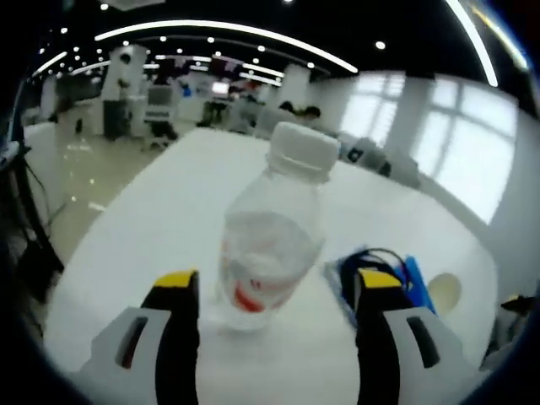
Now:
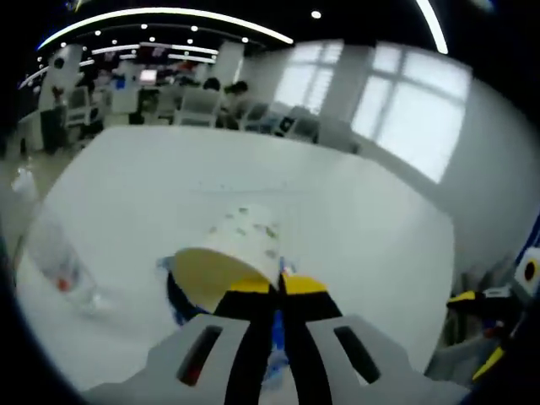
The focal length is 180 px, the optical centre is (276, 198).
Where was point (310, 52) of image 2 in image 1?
[373, 83]
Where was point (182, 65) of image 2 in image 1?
[247, 83]
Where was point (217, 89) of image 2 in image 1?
[291, 111]
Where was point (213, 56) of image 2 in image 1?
[278, 78]
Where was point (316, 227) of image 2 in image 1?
[413, 249]
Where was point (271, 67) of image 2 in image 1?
[336, 95]
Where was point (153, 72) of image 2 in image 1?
[225, 85]
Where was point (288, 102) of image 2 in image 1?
[355, 133]
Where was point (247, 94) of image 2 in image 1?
[318, 121]
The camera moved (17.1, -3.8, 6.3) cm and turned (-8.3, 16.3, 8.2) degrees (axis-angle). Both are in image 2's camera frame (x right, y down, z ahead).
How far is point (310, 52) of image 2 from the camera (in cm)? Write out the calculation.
Same point in image 1: (373, 83)
Lens distortion: too large to triangulate
Depth by eye ≈ 303.4 cm
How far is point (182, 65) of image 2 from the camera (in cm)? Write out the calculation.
Same point in image 1: (247, 83)
Lens distortion: too large to triangulate
Depth by eye ≈ 387.0 cm
